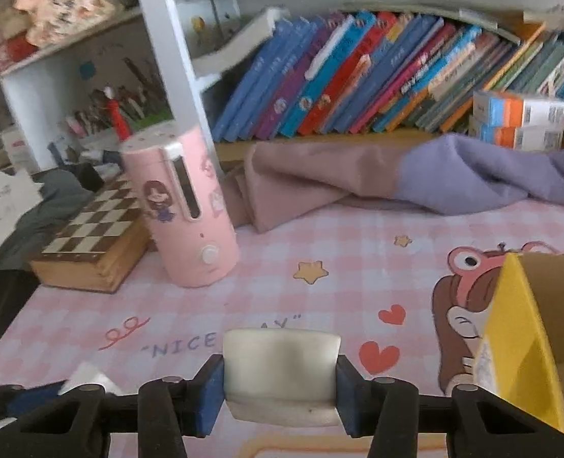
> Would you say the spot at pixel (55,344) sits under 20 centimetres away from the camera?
Nope
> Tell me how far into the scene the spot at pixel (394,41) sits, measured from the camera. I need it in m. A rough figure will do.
0.49
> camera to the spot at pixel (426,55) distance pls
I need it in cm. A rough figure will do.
49
